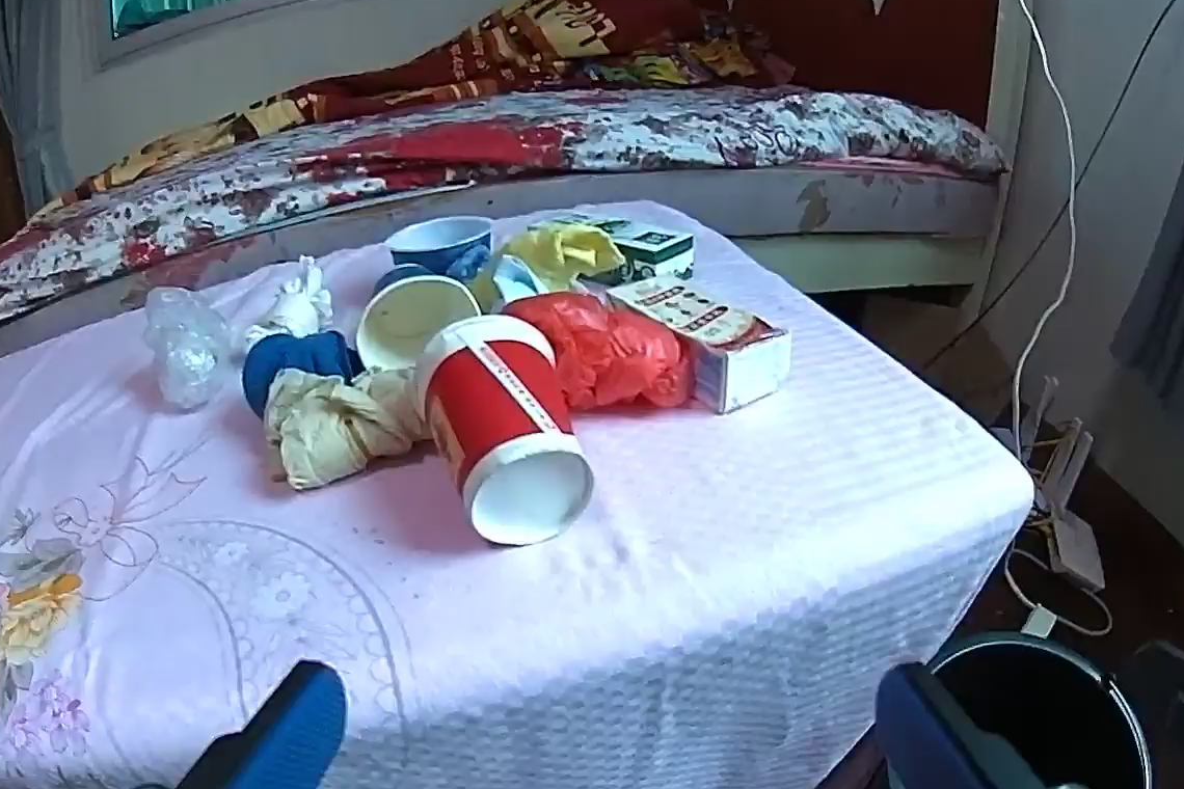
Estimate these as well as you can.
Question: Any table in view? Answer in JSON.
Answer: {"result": true}

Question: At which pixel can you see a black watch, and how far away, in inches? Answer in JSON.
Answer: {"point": null, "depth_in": null}

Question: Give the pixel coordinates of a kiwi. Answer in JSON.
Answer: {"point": null}

